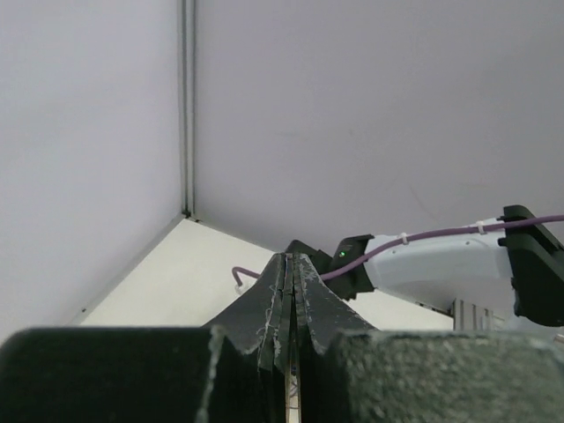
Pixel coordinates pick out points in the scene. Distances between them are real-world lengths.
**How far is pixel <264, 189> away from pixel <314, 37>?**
Somewhere around 14.3 inches.

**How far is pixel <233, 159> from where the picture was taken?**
Looks like 35.7 inches.

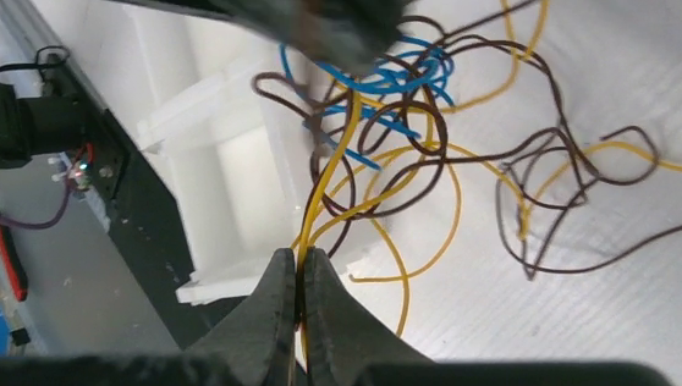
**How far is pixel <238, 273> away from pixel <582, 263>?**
Somewhere around 8.1 inches.

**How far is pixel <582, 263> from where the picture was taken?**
Looks like 10.5 inches.

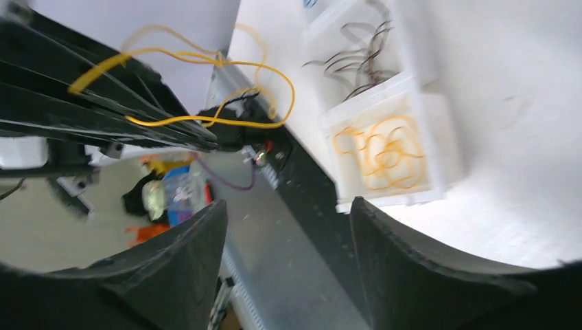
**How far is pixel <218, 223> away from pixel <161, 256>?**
Somewhere around 2.0 inches.

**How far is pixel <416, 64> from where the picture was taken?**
Looks like 12.0 inches.

